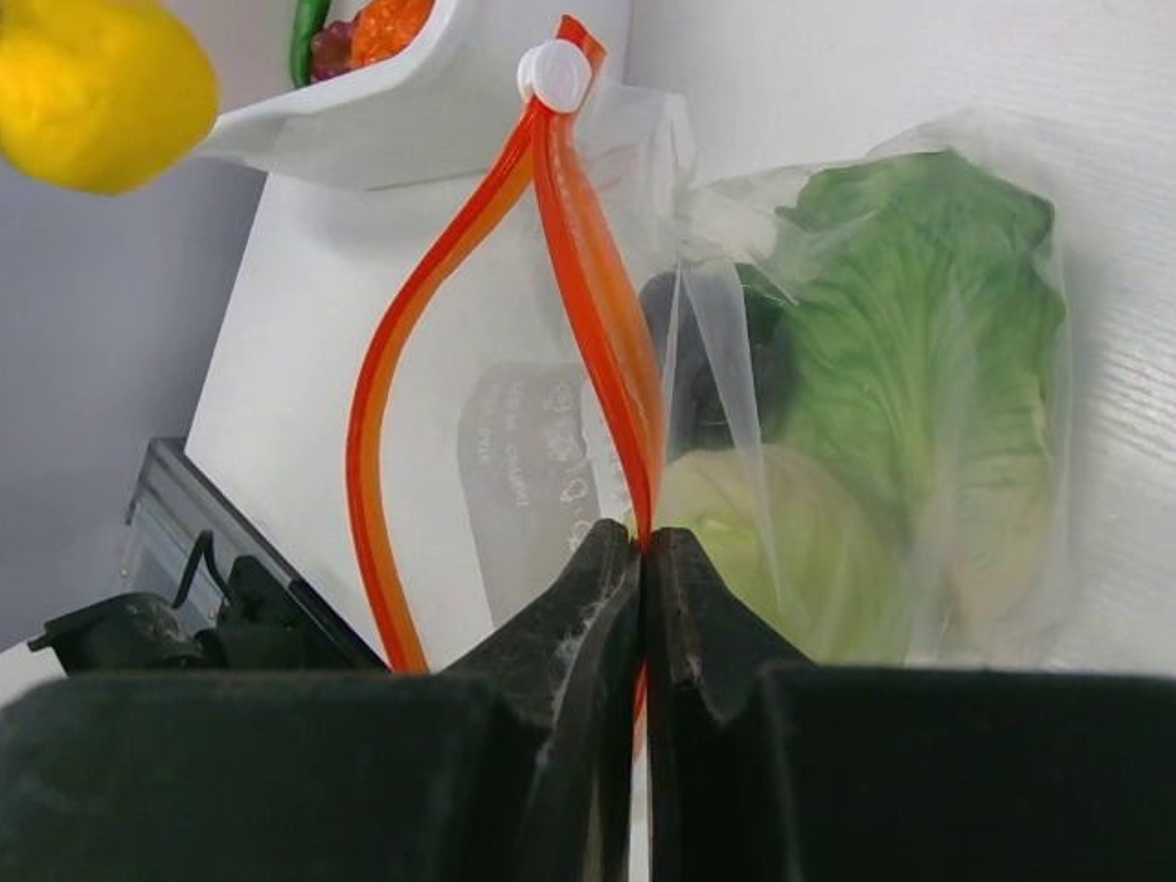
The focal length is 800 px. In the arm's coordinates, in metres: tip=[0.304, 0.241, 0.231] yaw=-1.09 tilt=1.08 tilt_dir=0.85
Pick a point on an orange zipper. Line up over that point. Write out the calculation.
Orange zipper: at (592, 293)
Spot straight below the gripper: (923, 523)
Gap right in the picture ≈ -0.005 m
Gap up in the picture ≈ 0.044 m
Picture right, in the arm's axes = (cos(yaw), sin(yaw)) = (cos(-1.09), sin(-1.09)) = (0.462, -0.887)
Picture up, in the arm's axes = (-sin(yaw), cos(yaw)) = (0.887, 0.462)
Move = gap right * picture right + gap up * picture up = -0.005 * (0.462, -0.887) + 0.044 * (0.887, 0.462) = (0.037, 0.025) m
New position = tip + move = (0.304, 0.241) + (0.037, 0.025) = (0.341, 0.266) m
Length of the move = sqrt(0.037^2 + 0.025^2) = 0.045 m
Lined up before moving (within 0.02 m)? 0.045 >= 0.02, so no
